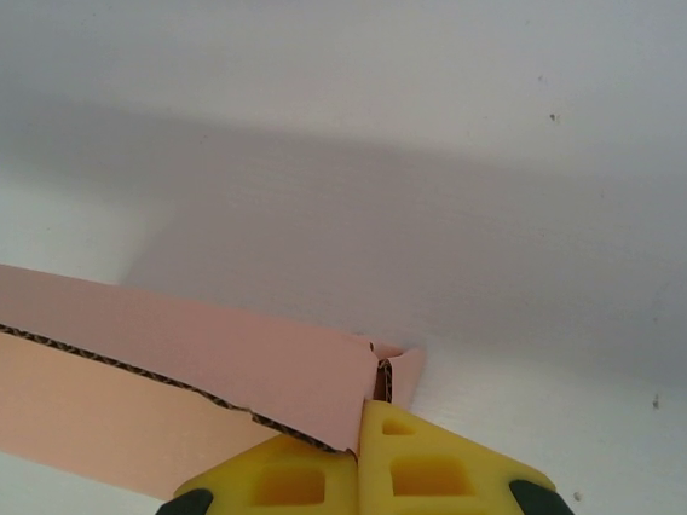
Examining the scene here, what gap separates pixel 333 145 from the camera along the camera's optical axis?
0.753 feet

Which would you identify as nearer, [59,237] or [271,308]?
[271,308]

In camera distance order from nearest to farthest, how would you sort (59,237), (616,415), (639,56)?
(616,415), (639,56), (59,237)

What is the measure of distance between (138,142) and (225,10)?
8.8 centimetres

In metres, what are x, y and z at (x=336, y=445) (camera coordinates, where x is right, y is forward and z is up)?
(-0.001, 0.075, -0.030)

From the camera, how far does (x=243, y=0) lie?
0.847ft

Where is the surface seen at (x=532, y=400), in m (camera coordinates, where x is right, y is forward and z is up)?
(0.076, 0.189, -0.058)

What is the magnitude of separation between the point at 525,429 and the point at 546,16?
18.9 centimetres

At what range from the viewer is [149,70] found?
26.1 cm

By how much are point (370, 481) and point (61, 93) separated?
293 millimetres

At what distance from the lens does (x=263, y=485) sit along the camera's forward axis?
0.234 ft

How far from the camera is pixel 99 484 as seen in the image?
211 millimetres

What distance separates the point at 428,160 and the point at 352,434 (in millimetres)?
163

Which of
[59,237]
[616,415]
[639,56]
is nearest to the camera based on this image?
[616,415]

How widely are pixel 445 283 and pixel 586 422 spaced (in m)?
0.08

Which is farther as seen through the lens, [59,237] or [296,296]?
[59,237]

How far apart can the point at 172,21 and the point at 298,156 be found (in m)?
0.12

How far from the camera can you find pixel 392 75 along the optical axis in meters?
0.23

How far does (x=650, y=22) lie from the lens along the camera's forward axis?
21.2 centimetres

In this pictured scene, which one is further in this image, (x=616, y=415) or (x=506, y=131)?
(x=506, y=131)

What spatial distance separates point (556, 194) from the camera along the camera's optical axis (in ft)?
0.67

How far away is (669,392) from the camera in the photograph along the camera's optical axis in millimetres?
180

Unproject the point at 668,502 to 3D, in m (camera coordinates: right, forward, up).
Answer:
(0.119, 0.173, -0.090)
